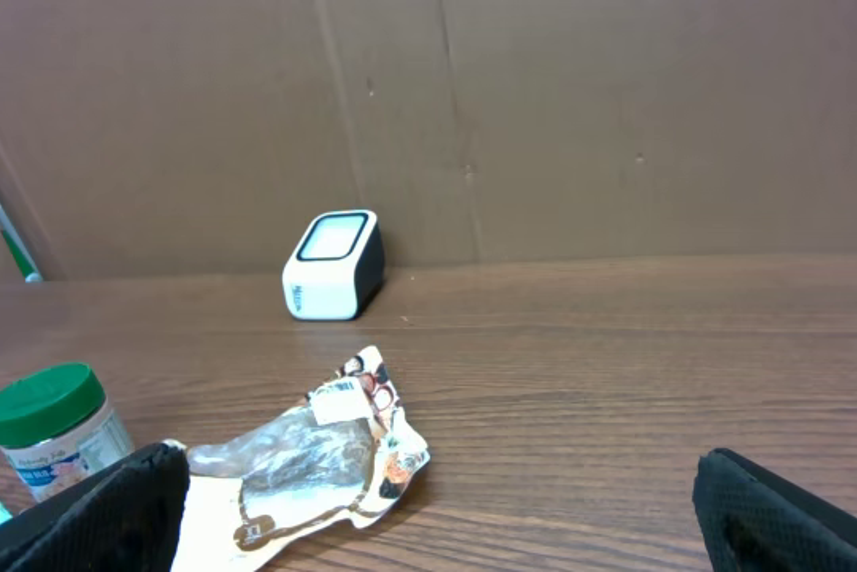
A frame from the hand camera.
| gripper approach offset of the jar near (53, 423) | 19.6cm |
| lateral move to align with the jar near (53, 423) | Left: 26.7cm |
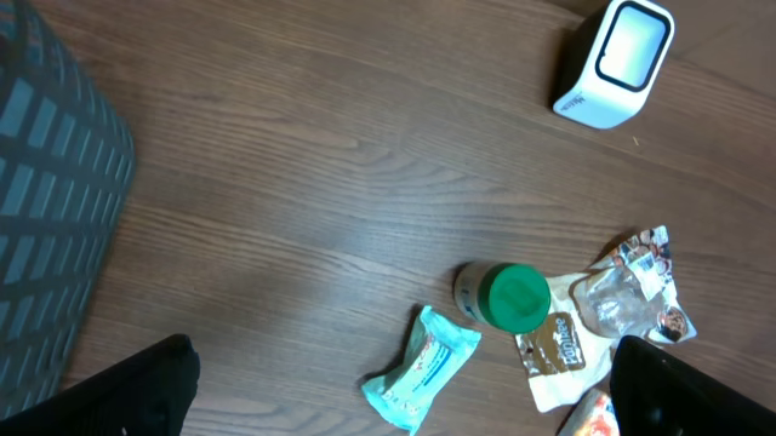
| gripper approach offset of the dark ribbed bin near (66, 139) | 16.3cm |
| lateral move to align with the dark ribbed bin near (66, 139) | Left: 19.7cm |
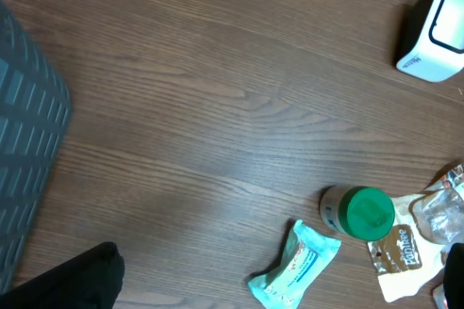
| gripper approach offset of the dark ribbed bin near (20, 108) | 16.9cm |
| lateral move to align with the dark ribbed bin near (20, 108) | Left: 20.8cm |
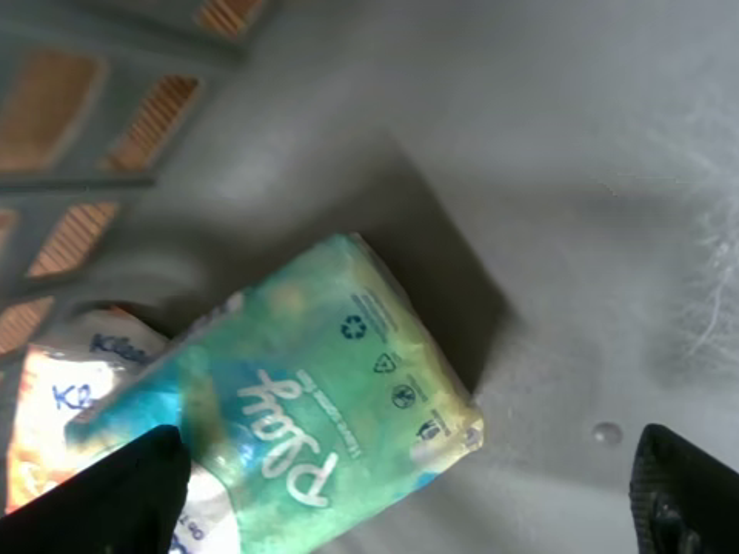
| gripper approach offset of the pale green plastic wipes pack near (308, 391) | 0.6cm |
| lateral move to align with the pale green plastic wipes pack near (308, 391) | Left: 1.4cm |
